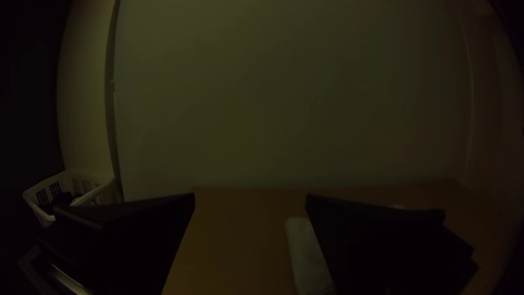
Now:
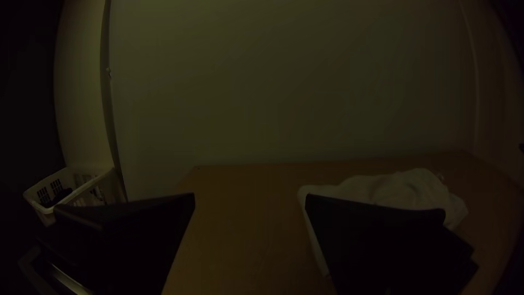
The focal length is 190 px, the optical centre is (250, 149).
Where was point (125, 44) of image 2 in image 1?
[131, 60]
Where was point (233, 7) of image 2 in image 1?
[239, 35]
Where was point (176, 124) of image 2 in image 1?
[177, 145]
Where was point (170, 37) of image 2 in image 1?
[176, 59]
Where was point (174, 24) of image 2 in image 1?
[180, 46]
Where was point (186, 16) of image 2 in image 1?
[192, 39]
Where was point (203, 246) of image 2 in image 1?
[205, 266]
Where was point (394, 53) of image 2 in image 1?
[390, 86]
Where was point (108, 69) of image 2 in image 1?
[113, 82]
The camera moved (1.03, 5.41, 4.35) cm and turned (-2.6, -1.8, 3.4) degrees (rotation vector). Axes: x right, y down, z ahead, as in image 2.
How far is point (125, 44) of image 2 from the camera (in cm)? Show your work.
Match in image 1: (131, 60)
Lens distortion: too large to triangulate
Depth ≈ 49.8 cm
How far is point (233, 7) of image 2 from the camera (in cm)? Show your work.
Match in image 1: (239, 35)
Lens distortion: too large to triangulate
Depth ≈ 45.4 cm
